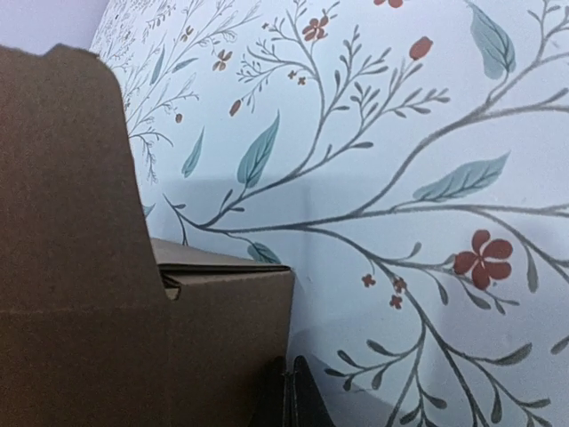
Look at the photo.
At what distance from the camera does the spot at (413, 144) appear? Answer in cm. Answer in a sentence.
Looking through the camera, the spot at (413, 144) is about 8.1cm away.
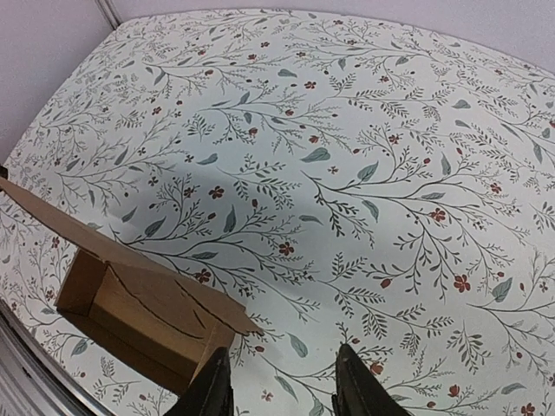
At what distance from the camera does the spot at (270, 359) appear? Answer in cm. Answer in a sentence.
Looking through the camera, the spot at (270, 359) is about 24.3cm away.
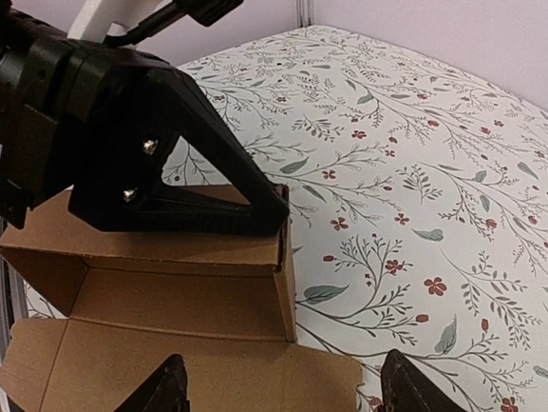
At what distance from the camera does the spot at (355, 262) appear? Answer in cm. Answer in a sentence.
Looking through the camera, the spot at (355, 262) is about 23.6cm away.
